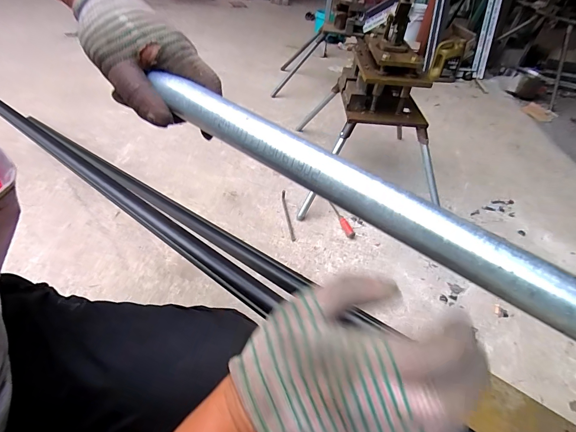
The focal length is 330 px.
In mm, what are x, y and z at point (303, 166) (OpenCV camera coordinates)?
(11, -36, 236)

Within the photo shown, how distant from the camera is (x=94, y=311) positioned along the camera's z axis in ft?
1.221

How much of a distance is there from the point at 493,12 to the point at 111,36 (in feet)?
9.091

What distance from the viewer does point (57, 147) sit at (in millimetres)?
709

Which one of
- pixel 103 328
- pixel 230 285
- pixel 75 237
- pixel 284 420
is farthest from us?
pixel 75 237

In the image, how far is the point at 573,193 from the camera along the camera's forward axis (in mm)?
1319

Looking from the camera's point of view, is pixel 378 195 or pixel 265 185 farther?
pixel 265 185

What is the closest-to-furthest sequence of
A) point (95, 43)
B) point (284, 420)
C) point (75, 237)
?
1. point (284, 420)
2. point (95, 43)
3. point (75, 237)

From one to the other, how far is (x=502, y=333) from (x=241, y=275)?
2.667ft

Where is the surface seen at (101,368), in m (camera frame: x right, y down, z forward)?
(-0.182, 0.149, 0.320)

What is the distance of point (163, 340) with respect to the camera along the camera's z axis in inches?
13.12

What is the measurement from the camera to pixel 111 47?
0.877 ft

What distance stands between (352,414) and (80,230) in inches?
45.07

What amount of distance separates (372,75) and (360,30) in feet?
3.377

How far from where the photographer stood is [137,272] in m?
0.941

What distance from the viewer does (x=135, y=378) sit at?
0.317m

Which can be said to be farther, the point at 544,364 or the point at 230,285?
the point at 544,364

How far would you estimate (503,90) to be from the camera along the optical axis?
229.4 cm

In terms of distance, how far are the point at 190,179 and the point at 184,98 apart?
1.024m

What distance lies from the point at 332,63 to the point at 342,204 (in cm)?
257.6

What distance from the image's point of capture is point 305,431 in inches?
7.85

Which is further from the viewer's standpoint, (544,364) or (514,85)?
(514,85)

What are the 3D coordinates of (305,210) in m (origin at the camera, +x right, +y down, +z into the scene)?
(0.060, -0.019, 1.149)
